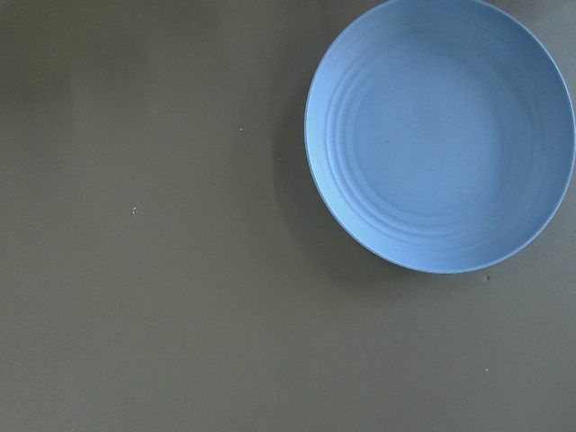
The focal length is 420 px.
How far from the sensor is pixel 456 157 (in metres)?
0.359

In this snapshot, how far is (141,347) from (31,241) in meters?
0.119

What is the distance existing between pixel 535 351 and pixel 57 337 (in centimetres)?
39.6

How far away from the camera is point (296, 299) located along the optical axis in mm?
343

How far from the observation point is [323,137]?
0.339 meters

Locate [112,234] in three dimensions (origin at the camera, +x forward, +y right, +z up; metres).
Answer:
(0.330, -0.138, -0.013)

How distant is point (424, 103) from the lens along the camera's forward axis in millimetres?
358

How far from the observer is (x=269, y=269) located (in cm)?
34.2

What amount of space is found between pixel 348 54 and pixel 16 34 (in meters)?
0.263

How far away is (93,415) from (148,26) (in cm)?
31.1

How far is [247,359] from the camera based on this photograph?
33.8 cm

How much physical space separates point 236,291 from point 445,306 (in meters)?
0.177

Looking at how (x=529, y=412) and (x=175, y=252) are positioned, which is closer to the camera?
(x=175, y=252)

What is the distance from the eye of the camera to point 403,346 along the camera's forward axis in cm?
35.1

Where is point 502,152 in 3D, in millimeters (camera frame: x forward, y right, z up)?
(362, 186, 57)

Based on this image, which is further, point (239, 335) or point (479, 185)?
point (479, 185)

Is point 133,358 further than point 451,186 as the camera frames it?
No

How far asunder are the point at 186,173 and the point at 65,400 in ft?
0.653

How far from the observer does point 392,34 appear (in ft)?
1.145

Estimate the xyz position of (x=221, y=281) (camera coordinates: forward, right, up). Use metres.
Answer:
(0.338, -0.054, -0.051)

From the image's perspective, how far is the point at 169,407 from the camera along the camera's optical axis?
1.083 feet
